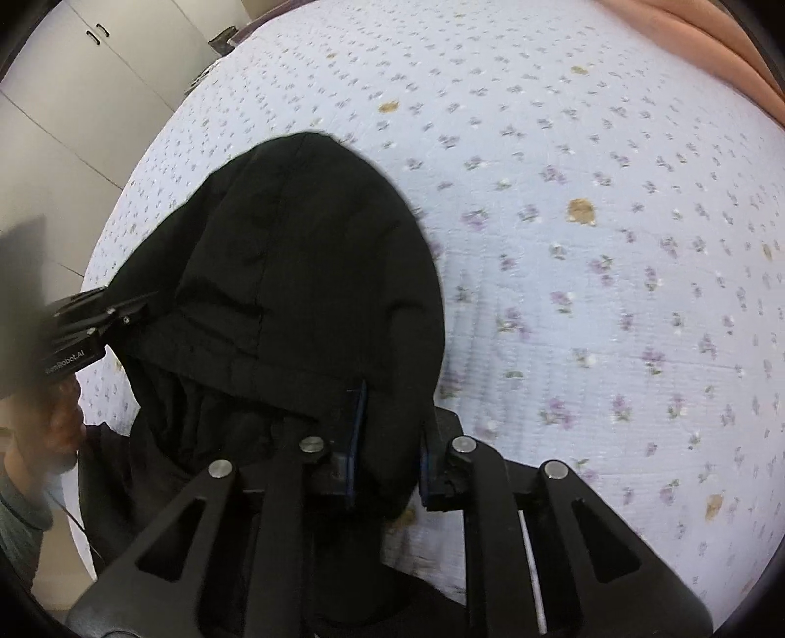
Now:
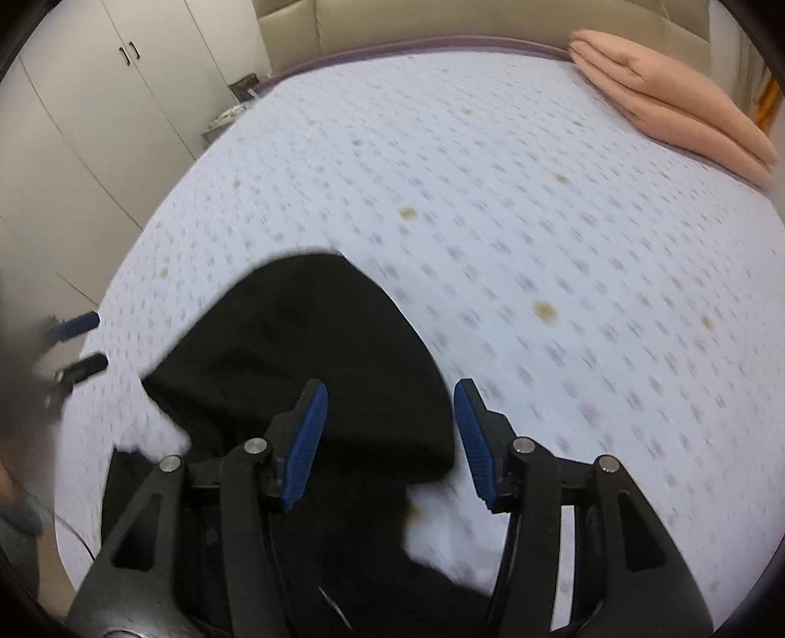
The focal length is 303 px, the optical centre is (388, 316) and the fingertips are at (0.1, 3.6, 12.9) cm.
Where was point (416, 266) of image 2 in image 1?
[397, 159]
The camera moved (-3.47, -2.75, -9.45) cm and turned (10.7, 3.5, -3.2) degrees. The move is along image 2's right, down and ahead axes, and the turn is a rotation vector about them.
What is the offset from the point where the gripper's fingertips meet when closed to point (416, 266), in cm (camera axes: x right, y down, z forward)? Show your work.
In image 1: (397, 159)
Lens distortion: too large to triangulate
Depth by eye ≈ 35.0 cm
Right of the camera = (x - centre x) × depth / focal length = (416 - 388) × 35.0 / 303 = 3.2 cm
Down from the camera = (y - centre y) × depth / focal length = (266 - 316) × 35.0 / 303 = -5.8 cm
Offset = (right, down, depth) - fingertips = (3.2, -5.8, 35.0) - (0.1, 3.6, 12.9) = (3.1, -9.4, 22.1) cm
Between the fingers? no
